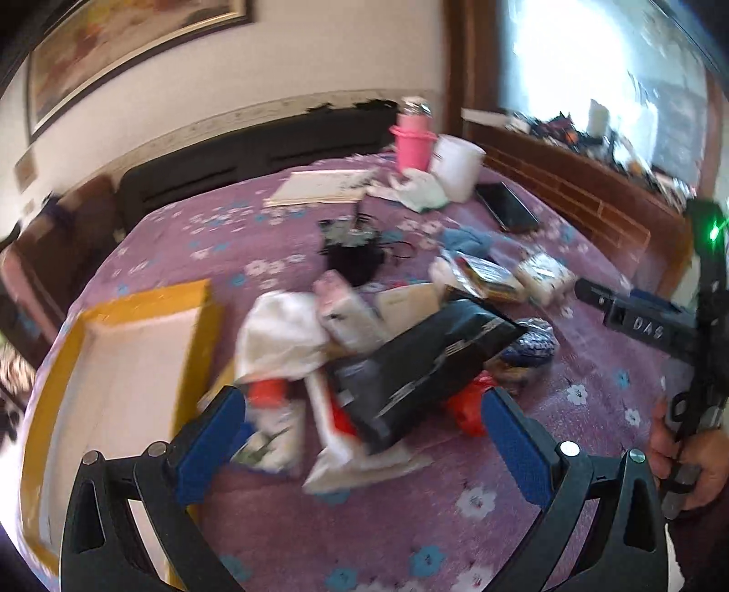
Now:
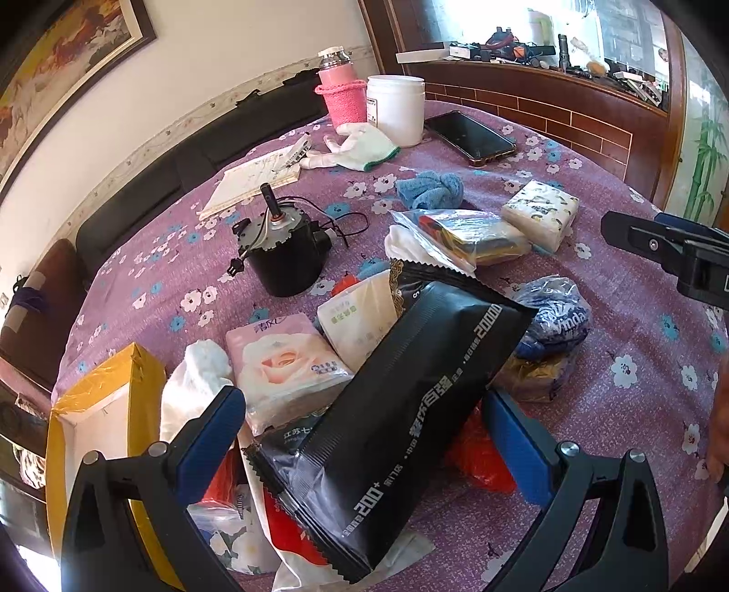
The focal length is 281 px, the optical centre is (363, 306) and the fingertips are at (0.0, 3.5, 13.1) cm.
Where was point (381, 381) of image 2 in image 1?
[420, 335]
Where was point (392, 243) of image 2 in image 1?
[436, 268]
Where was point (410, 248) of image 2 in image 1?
[447, 274]
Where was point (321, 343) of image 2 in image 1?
[375, 316]
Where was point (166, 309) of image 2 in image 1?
[230, 267]
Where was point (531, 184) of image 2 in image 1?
[542, 256]
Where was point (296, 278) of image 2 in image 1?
[353, 276]
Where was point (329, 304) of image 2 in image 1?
[388, 292]
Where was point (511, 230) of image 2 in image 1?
[517, 283]
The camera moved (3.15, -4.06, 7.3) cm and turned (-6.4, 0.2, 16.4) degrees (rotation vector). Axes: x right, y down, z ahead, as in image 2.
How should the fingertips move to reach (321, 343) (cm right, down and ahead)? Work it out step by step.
Same point in image 1: (375, 316)
Lens distortion: small
Corrected for the turn = (375, 316) rotated by (6.4, -0.2, -16.4) degrees = (372, 281)
Disparity in y = 281 - 343 = -62 px
Pixels from centre = 281 - 306 = -25 px
Depth = (focal length * move down - pixels from centre * move ahead) / disparity = (281 * (-4.06) - (-25) * 7.3) / (-62) = (-1140.86 - (-182.5)) / (-62) = -958.36 / (-62) = 15.5 cm
Right of the camera = (x - centre x) * depth / focal length = (321 - 363) * 15.5 / 281 = -2.3 cm
Down from the camera = (y - centre y) * depth / focal length = (343 - 306) * 15.5 / 281 = 2.0 cm
From the fingertips = (right, down, depth) - fingertips = (-2.3, 2.0, 15.5) - (0.0, 3.5, 13.1) = (-2.3, -1.5, 2.4) cm
If I closed now, would that point be between the fingertips? no
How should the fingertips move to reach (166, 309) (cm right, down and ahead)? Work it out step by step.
Same point in image 1: (230, 267)
Lens distortion: too large to triangulate
Depth ≈ 26.2 cm
Right of the camera ≈ -22.3 cm
Down from the camera ≈ 0.4 cm
From the fingertips = (right, down, depth) - fingertips = (-22.3, 0.4, 26.2) - (0.0, 3.5, 13.1) = (-22.3, -3.1, 13.1) cm
If I closed now, would that point be between the fingertips? no
